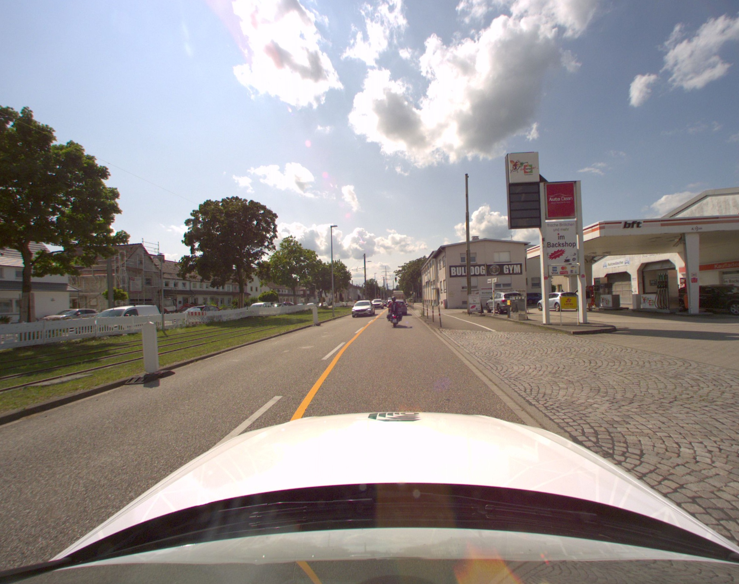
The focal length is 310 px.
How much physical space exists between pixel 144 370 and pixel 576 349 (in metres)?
10.3

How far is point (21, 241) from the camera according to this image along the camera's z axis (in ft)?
45.9

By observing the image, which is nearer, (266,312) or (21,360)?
(21,360)

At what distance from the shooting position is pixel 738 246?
1893 cm

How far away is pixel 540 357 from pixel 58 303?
42530 mm

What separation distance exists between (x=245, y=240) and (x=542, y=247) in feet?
81.7

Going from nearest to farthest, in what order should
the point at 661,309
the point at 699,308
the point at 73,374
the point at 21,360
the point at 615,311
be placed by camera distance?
the point at 73,374
the point at 21,360
the point at 699,308
the point at 661,309
the point at 615,311

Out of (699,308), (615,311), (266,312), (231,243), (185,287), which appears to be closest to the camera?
(699,308)

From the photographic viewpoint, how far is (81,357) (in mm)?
10693

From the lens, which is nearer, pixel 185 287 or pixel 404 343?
pixel 404 343

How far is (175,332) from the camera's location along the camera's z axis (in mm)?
19183

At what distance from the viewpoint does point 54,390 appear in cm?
605

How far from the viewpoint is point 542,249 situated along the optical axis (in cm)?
1271

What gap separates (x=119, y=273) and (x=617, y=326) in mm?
48370

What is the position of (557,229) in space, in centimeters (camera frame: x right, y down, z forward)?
(802, -261, 1274)

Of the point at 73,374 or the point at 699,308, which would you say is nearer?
the point at 73,374

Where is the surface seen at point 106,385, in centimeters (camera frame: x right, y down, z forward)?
(-498, 176, 625)

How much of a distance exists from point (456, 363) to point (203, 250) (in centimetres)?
2799

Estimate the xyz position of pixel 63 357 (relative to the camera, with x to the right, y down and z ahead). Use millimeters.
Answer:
(-9884, 2112, 10793)

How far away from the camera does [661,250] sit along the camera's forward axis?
22074 millimetres

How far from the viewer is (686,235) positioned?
589 inches

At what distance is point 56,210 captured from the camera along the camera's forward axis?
571 inches

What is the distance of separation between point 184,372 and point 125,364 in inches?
108
